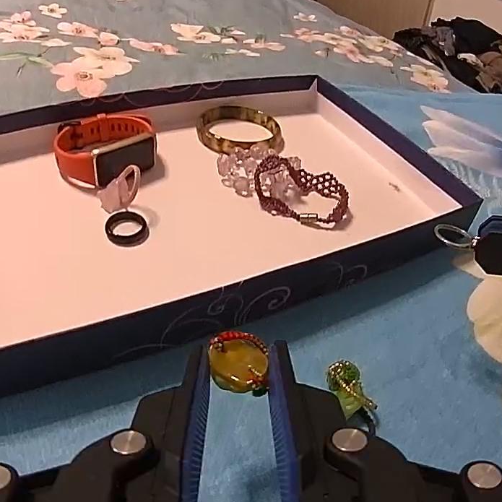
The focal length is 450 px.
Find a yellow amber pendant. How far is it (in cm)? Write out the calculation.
Location: (235, 365)
Opposite edges: (236, 393), (238, 332)
Size in the image = √((238 − 236)² + (393 − 332)²) = 61 px
Real size ≈ 1.8 cm
Depth = focal length × real size ÷ size in the image = 450 × 1.8 ÷ 61 = 13.3 cm
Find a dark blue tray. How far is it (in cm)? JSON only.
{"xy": [159, 322], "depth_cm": 16.6}
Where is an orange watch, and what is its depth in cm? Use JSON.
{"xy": [100, 149], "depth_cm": 24.2}
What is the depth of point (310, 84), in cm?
35.9
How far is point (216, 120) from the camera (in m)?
0.335
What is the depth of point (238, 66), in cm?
62.2
